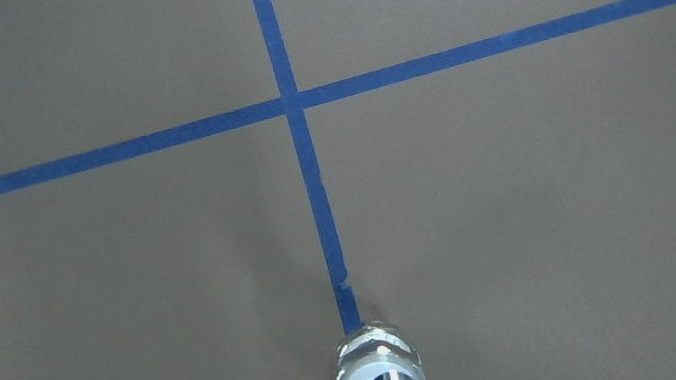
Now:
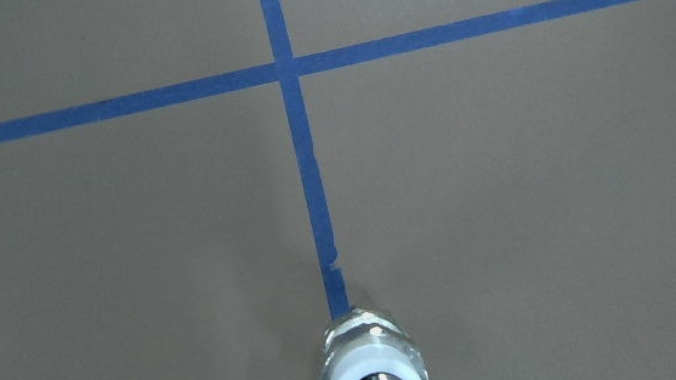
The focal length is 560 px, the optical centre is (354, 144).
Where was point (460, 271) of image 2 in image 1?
[463, 284]
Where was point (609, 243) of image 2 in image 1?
[603, 252]
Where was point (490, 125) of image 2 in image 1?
[486, 146]
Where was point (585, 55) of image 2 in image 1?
[573, 74]
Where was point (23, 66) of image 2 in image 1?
[51, 112]
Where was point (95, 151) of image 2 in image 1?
[120, 188]
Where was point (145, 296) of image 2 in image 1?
[173, 320]
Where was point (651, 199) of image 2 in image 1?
[641, 209]
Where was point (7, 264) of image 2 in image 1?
[47, 295]
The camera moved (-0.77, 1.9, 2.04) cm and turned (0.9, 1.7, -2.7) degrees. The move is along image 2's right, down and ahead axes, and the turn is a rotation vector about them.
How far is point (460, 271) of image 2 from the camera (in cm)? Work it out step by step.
Match in image 1: (463, 284)
Lens distortion: small
With the camera's turn undone = (463, 284) rotated by (-0.9, -1.7, 2.7) degrees = (439, 297)
Parallax in y = 297 - 271 = 26 px
Pixels from centre = 297 - 144 = 153 px
Depth = (focal length * move down - pixels from centre * move ahead) / parallax = (560 * 1.9 - 153 * 2.04) / 26 = (1064 - 312.12) / 26 = 751.88 / 26 = 28.9 cm
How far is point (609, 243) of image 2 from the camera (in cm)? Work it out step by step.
Match in image 1: (603, 252)
Lens distortion: small
With the camera's turn undone = (603, 252) rotated by (-0.9, -1.7, 2.7) degrees = (579, 271)
Parallax in x = 579 - 609 = -30 px
Pixels from centre = 579 - 354 = 225 px
Depth = (focal length * move right - pixels from centre * move ahead) / parallax = (560 * (-0.77) - 225 * 2.04) / (-30) = (-431.2 - 459) / (-30) = -890.2 / (-30) = 29.7 cm
